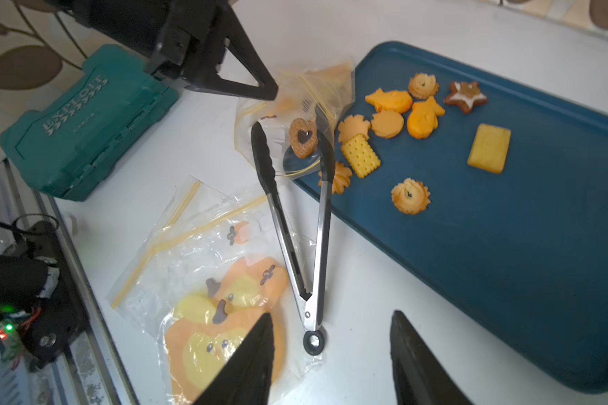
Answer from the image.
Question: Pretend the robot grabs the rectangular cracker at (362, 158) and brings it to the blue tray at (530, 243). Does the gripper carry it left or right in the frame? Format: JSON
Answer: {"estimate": "right"}

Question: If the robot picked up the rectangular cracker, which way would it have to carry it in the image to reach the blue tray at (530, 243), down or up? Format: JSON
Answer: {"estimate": "down"}

